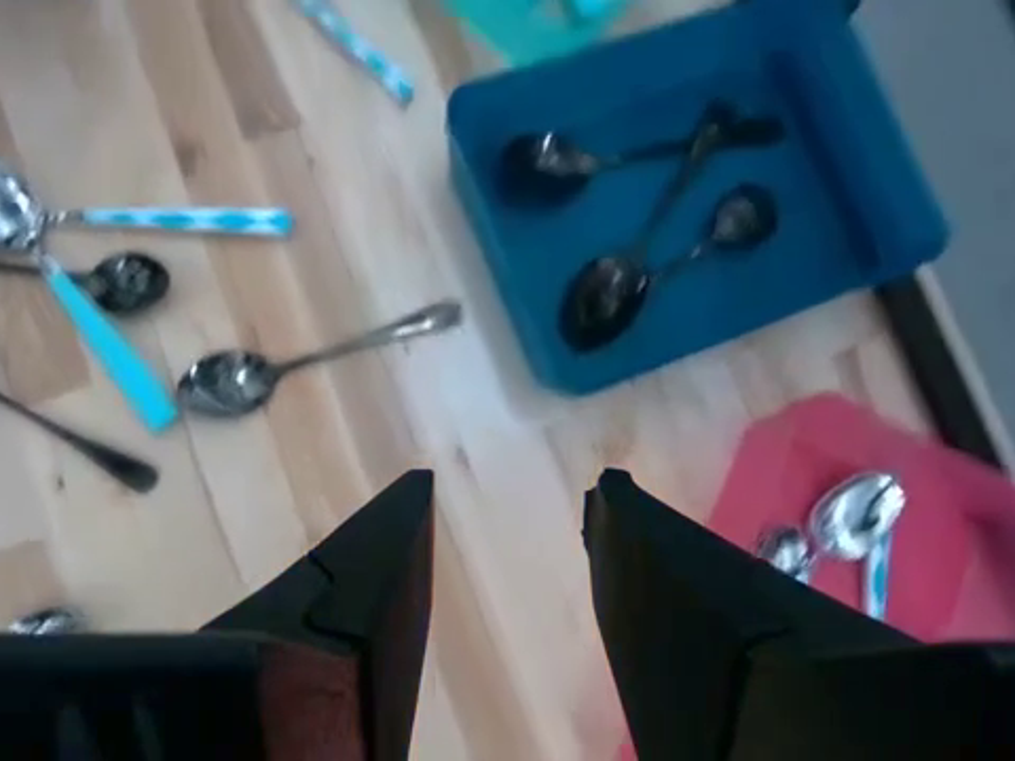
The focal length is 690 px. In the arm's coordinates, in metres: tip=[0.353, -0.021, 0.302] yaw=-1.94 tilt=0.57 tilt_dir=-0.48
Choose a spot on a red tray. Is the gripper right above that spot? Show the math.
Red tray: pixel (912, 527)
Going straight down, the gripper lands at: (426, 518)
Gap right in the picture ≈ 0.309 m
Gap up in the picture ≈ -0.006 m
Picture right, in the arm's axes = (cos(yaw), sin(yaw)) = (cos(-1.94), sin(-1.94)) = (-0.361, -0.933)
Picture up, in the arm's axes = (-sin(yaw), cos(yaw)) = (0.933, -0.361)
Move = gap right × picture right + gap up × picture up = 0.309 × (-0.361, -0.933) + (-0.006) × (0.933, -0.361) = (-0.117, -0.286) m
New position = tip + move = (0.353, -0.021) + (-0.117, -0.286) = (0.236, -0.307) m
Length of the move = √((-0.117)² + (-0.286)²) = 0.309 m
Lined up (within 0.02 m)? 0.309 ≥ 0.02, so no
